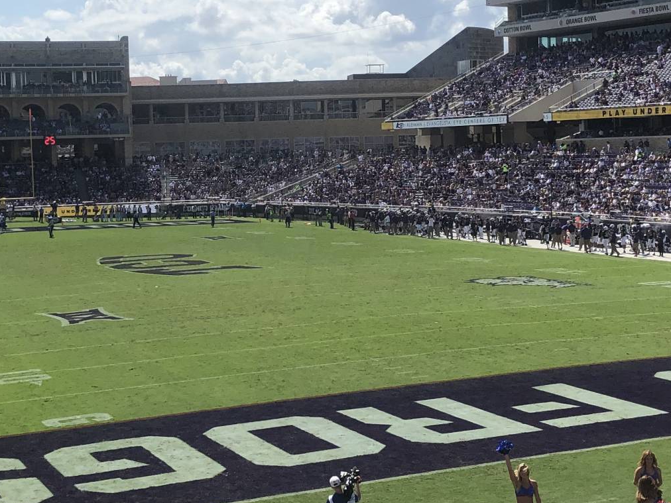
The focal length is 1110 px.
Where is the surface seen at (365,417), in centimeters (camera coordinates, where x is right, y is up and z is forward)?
(49, -282, 1916)

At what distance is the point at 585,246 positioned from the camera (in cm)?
4681

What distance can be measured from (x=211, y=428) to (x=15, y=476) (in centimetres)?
360

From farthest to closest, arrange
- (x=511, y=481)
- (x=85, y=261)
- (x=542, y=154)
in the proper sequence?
1. (x=542, y=154)
2. (x=85, y=261)
3. (x=511, y=481)

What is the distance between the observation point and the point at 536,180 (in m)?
61.9

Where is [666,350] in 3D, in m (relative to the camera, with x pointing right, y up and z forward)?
(7.06, -2.11, 24.32)

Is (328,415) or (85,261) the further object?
(85,261)

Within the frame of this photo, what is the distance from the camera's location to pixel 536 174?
6270 centimetres

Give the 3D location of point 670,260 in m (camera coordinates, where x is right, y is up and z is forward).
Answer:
(12.39, -0.31, 42.02)

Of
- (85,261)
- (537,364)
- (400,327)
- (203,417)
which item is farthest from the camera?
(85,261)

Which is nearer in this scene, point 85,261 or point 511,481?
point 511,481

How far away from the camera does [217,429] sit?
18598mm

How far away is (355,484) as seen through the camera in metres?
12.2

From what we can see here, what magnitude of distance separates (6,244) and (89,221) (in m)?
15.8

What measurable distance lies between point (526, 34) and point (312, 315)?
175 feet

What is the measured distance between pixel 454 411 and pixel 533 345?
6.20m

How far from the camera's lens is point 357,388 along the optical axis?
21384mm

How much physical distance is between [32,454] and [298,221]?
170ft

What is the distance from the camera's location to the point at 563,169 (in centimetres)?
6156

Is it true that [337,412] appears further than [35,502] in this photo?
Yes

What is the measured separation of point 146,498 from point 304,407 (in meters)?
5.21

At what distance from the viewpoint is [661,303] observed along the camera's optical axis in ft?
102

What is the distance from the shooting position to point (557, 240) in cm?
4918
